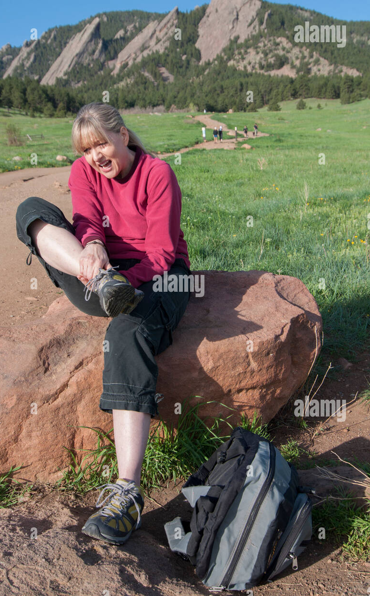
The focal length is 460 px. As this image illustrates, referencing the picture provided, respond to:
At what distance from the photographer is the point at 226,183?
1148cm

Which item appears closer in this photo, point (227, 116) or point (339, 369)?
point (339, 369)

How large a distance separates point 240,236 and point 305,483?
427 centimetres

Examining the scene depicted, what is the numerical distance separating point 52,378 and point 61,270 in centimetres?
64

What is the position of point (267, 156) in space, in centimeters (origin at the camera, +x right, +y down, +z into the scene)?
(322, -557, 1815)

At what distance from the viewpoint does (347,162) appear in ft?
51.1

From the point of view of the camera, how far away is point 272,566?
1963 millimetres

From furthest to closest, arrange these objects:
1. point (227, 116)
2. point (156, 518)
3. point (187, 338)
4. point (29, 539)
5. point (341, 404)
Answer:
point (227, 116), point (341, 404), point (187, 338), point (156, 518), point (29, 539)

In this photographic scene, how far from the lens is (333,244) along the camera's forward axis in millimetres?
6002

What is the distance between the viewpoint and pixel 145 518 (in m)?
2.39

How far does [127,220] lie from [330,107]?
2657 inches

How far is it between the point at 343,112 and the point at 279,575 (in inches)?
2176

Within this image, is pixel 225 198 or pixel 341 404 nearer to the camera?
pixel 341 404

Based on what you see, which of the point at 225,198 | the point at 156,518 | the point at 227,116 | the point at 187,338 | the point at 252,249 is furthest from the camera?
the point at 227,116

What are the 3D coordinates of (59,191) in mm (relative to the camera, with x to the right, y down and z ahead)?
(-2862, -2426, 10479)

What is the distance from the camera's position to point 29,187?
11010 millimetres

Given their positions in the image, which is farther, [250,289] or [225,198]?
[225,198]

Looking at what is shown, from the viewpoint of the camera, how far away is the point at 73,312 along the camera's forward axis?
10.1 ft

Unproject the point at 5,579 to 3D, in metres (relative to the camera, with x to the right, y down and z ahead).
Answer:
(-0.68, 1.07, 1.72)

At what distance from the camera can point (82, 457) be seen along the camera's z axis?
8.68 feet

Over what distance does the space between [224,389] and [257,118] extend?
51503 mm

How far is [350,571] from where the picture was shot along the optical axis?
6.62ft

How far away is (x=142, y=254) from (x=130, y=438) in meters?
1.34
